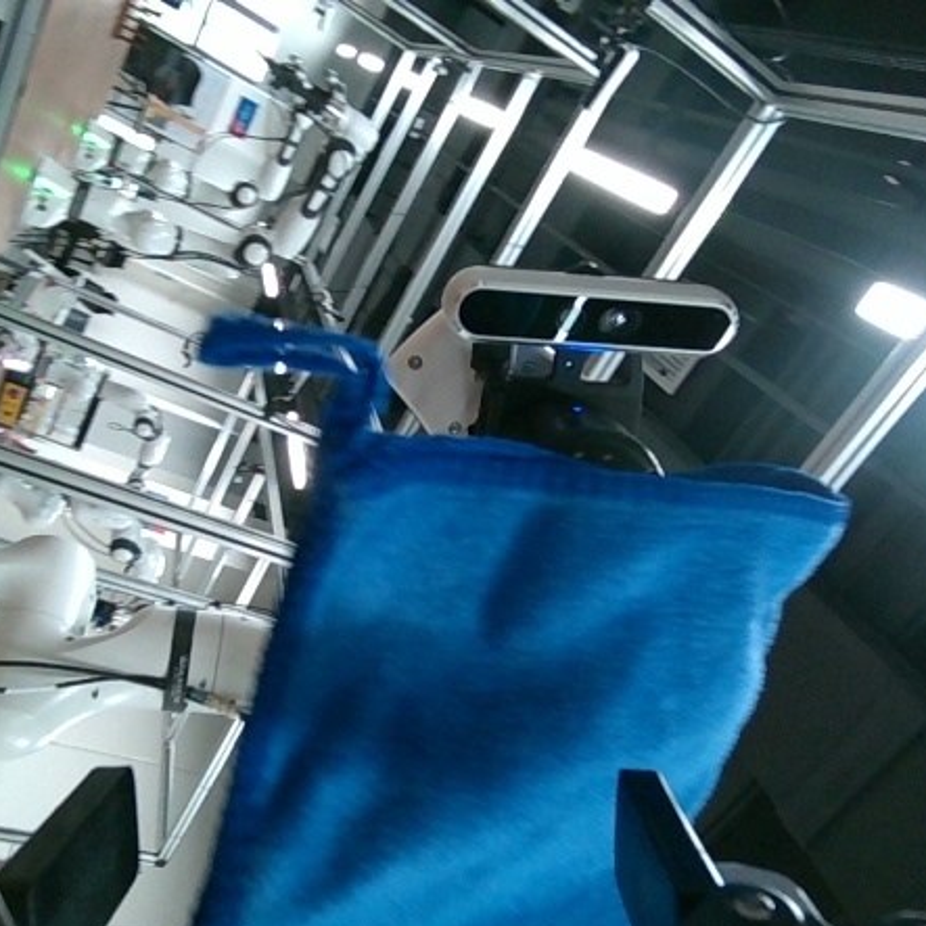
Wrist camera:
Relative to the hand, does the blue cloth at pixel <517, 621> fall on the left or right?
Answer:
right
